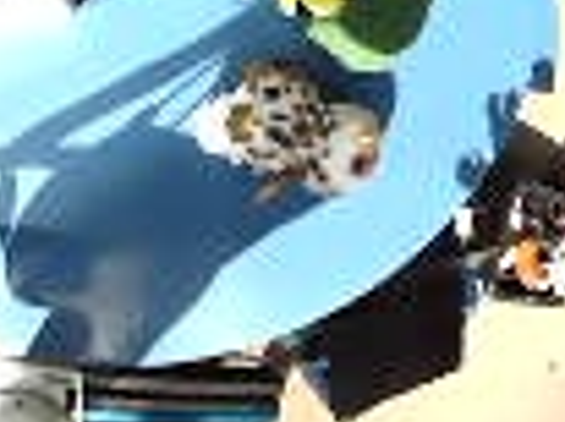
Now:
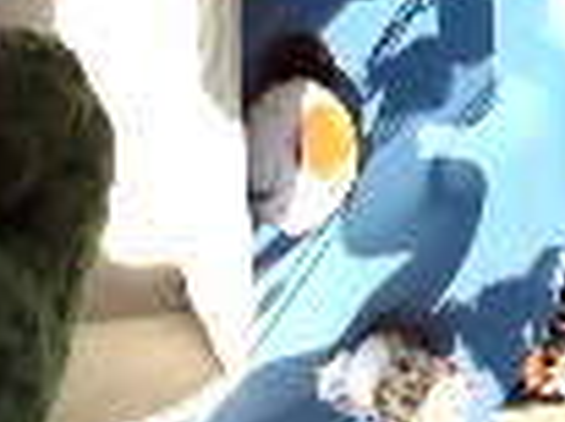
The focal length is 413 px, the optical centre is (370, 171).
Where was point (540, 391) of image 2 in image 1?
[533, 288]
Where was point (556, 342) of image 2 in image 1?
[550, 235]
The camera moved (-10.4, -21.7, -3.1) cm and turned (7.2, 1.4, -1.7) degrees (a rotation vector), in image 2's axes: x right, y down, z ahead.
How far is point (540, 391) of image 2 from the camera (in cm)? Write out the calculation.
Match in image 1: (533, 288)
Lens distortion: too large to triangulate
Estimated depth ≈ 138.5 cm
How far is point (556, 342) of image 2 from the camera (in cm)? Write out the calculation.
Match in image 1: (550, 235)
Lens distortion: too large to triangulate
Estimated depth ≈ 139.1 cm
